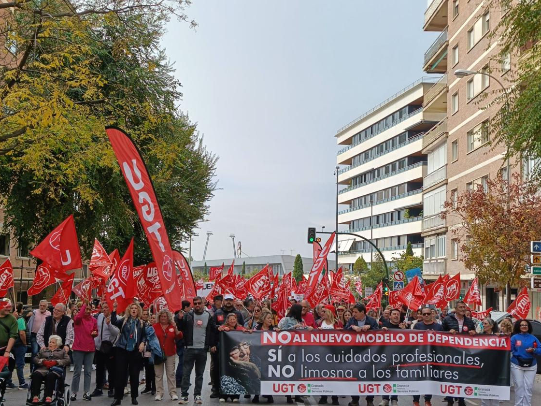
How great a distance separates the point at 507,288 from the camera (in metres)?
27.2

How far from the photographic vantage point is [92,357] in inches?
498

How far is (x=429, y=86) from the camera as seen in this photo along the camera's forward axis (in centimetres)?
6686

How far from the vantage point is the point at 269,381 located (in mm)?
11305

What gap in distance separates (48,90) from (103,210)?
10695mm

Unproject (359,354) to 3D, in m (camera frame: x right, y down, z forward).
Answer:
(1.49, 2.55, 11.44)

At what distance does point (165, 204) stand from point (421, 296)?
1569 centimetres

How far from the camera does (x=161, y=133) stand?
2963cm

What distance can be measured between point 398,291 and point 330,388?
1363 cm

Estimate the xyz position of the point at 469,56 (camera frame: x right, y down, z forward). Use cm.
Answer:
(1164, -857, 3966)

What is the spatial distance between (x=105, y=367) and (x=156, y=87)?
1740 centimetres

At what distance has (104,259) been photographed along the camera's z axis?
65.4 feet

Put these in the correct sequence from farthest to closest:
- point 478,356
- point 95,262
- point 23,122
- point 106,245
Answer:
point 106,245
point 95,262
point 23,122
point 478,356

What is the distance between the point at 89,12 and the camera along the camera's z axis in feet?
50.2

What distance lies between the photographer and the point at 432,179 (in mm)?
48100

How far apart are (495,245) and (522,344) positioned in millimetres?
15301

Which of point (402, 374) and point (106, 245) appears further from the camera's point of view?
point (106, 245)

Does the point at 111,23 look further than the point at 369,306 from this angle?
No

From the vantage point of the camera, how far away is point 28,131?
16325mm

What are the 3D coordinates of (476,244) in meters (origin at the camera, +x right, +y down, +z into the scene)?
(8.26, 1.66, 27.21)

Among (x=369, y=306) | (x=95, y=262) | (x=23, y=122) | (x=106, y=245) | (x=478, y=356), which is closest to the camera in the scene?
(x=478, y=356)

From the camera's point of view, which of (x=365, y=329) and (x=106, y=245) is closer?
(x=365, y=329)

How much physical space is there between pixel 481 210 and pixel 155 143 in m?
13.3
